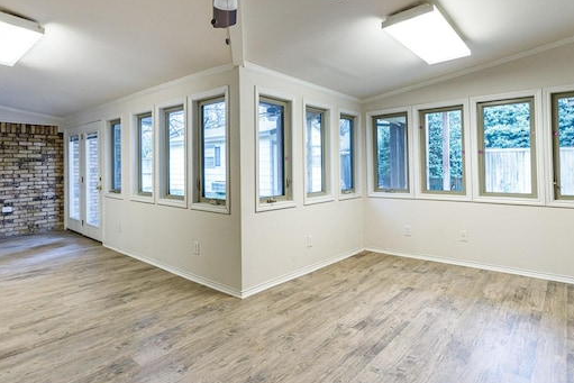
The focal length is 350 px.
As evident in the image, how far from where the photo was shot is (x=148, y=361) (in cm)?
225

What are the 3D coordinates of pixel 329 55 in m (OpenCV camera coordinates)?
(0.41, -1.32, 3.32)

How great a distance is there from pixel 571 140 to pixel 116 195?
5671mm

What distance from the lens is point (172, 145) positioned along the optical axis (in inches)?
164

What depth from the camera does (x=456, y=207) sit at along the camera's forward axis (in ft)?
14.6

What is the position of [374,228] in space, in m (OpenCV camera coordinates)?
(1.25, 0.52, 5.11)

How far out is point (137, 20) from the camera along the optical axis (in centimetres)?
257

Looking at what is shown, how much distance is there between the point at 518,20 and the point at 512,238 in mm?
2347

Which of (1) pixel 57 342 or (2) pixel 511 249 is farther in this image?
(2) pixel 511 249

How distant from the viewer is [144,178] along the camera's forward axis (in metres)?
4.64

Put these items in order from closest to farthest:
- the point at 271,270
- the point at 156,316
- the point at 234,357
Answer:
the point at 234,357 → the point at 156,316 → the point at 271,270

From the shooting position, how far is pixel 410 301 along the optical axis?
329 centimetres

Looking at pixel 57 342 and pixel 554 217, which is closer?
pixel 57 342

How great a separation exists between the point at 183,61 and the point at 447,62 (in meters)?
2.83

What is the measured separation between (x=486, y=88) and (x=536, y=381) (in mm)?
3185

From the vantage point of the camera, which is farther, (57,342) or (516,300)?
(516,300)

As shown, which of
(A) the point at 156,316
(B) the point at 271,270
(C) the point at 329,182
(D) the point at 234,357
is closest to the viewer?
(D) the point at 234,357

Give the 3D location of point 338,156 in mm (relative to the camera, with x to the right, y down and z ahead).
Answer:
(680, -472, 4657)

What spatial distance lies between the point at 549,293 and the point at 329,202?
233 cm

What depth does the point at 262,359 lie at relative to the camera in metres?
2.29

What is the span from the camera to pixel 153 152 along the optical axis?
4220mm

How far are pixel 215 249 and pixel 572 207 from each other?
372cm

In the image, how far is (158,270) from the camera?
4.15 meters
